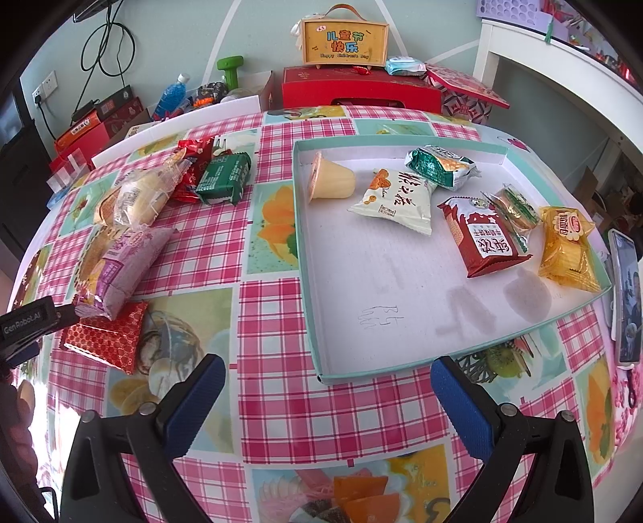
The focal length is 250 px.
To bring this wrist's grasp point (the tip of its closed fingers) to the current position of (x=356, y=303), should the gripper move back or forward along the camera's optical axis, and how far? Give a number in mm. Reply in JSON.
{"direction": "forward", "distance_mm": 34}

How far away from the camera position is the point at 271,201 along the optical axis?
223mm

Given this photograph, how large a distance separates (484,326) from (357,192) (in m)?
0.160

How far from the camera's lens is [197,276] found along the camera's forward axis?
0.179m

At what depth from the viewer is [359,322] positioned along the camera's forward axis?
0.515 feet

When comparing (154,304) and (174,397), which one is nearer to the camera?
(174,397)

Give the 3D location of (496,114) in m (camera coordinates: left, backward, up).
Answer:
(-0.634, -0.588, 0.626)

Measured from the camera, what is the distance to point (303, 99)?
0.375 metres

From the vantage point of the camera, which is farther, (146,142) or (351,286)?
(146,142)

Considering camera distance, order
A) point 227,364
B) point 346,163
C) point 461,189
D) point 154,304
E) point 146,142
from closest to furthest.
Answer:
1. point 227,364
2. point 154,304
3. point 461,189
4. point 346,163
5. point 146,142

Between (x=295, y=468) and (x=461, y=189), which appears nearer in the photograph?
(x=295, y=468)

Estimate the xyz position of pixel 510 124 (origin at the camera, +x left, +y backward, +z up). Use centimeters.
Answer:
(-71.8, -60.7, 62.1)

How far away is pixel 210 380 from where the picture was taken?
88mm

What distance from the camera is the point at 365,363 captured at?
14.3 cm

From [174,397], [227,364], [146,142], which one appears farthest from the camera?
[146,142]

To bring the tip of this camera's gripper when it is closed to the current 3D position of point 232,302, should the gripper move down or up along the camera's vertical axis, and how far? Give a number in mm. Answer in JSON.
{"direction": "up", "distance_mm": 23}

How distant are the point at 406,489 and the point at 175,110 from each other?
796 millimetres

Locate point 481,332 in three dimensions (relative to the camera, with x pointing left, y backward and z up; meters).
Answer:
(-0.109, -0.146, -0.034)

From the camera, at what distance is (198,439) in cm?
11.8

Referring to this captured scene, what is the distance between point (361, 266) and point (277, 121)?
0.871 feet

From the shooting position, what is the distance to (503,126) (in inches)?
24.48

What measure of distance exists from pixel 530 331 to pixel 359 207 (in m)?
0.162

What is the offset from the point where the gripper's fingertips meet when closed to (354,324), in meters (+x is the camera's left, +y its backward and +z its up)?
(-0.017, -0.027, 0.010)

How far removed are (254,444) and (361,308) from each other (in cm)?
11.1

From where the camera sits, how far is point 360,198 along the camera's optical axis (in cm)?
21.7

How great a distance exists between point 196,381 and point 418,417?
123 millimetres

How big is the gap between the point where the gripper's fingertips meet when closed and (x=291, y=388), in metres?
0.035
